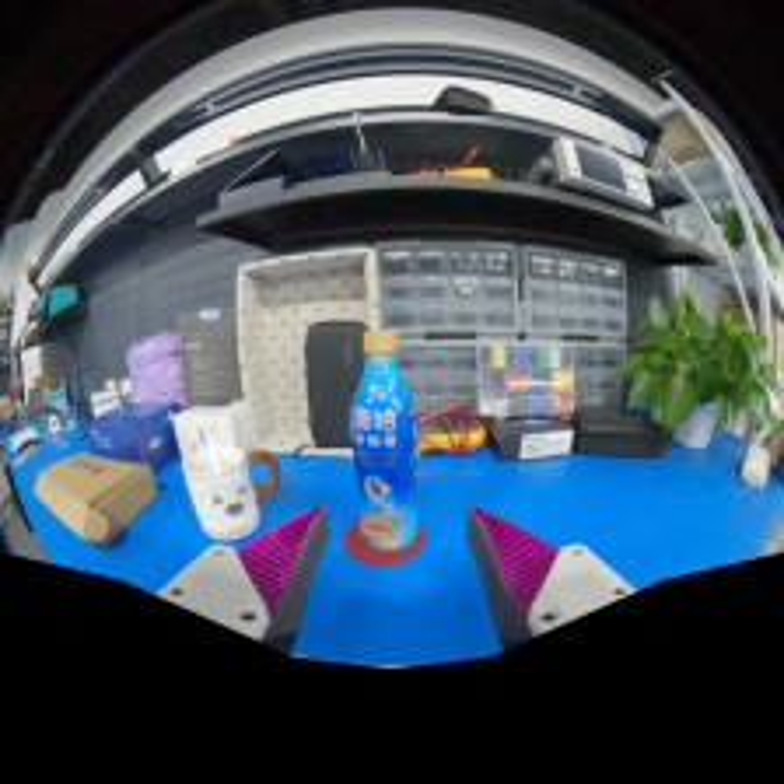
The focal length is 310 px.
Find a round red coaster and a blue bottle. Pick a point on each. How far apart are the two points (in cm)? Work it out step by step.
Round red coaster: pixel (355, 544), depth ≈ 29.9 cm
Blue bottle: pixel (383, 421), depth ≈ 24.6 cm
Gap in the image plane ≈ 14.5 cm
Depth gap = 29.9 − 24.6 = 5.3 cm
Distance = √(gap in the image plane² + depth gap²) = √(14.5² + 5.3²) = 15.4 cm
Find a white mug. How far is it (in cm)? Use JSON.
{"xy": [225, 498], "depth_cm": 27.3}
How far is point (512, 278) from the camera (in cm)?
52.8
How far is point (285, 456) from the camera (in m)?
0.514
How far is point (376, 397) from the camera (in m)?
0.245
